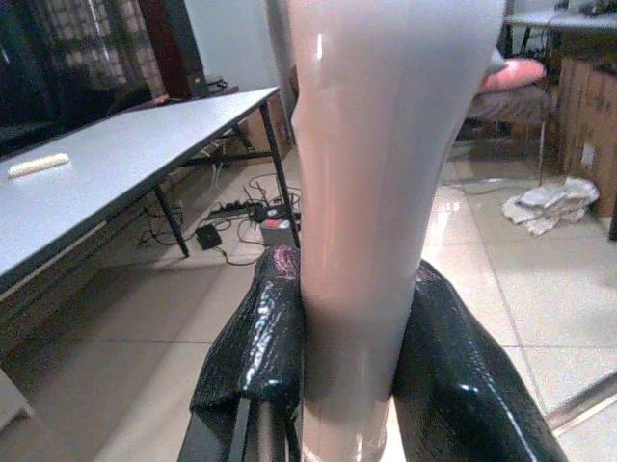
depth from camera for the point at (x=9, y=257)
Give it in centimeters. ~48.8 cm
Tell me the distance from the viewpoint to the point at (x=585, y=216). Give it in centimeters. ~137.7 cm
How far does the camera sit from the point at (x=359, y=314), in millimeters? ~65 mm
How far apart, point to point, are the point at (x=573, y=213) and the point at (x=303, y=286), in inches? ~62.6 in
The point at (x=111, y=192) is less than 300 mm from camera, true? no
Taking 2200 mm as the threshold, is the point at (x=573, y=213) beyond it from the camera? no
